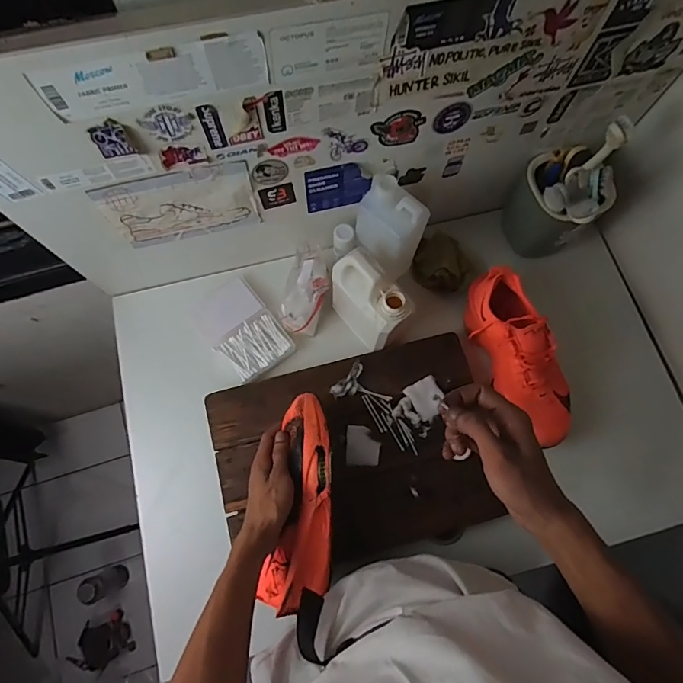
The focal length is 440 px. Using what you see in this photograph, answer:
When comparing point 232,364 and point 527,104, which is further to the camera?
point 232,364

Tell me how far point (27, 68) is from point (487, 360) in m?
0.685

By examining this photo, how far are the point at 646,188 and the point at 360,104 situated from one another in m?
0.499

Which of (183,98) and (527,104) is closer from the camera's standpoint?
(183,98)

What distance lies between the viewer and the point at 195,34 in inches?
15.14

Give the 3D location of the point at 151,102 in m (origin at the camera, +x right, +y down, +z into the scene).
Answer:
(-0.188, -0.236, 0.435)

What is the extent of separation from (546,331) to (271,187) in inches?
17.55

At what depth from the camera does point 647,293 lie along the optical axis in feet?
2.471

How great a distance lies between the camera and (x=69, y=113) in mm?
422

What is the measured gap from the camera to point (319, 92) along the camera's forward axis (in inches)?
18.68

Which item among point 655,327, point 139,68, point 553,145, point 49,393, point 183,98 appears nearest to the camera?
point 139,68

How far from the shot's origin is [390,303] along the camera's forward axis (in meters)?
0.612

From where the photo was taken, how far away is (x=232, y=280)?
77.5cm

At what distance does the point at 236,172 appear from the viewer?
55.6cm

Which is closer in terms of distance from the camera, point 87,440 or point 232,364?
point 232,364

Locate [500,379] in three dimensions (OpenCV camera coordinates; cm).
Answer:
(25.1, 6.1, 69.3)

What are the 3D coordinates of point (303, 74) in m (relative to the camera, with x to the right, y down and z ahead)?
(-0.039, -0.273, 0.449)

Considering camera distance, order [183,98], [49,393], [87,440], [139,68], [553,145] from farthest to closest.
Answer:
1. [87,440]
2. [49,393]
3. [553,145]
4. [183,98]
5. [139,68]

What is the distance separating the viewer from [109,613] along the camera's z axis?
1.283 m

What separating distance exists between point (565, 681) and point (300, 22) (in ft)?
1.782

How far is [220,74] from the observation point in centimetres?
42.3

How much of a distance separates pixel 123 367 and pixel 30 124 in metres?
0.408

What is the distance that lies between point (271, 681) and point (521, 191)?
2.433ft
